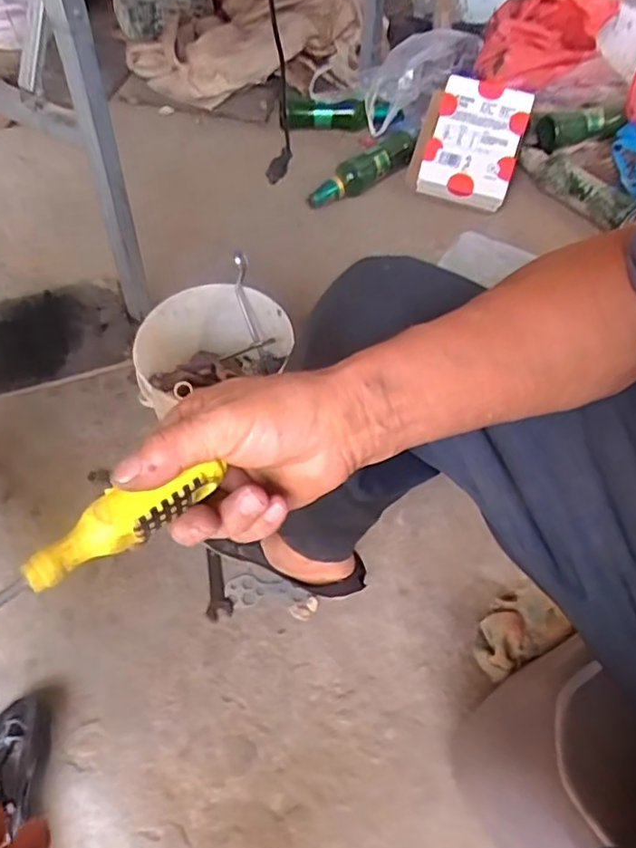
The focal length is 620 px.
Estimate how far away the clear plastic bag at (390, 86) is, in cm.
121.7
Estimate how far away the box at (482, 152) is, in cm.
117.1
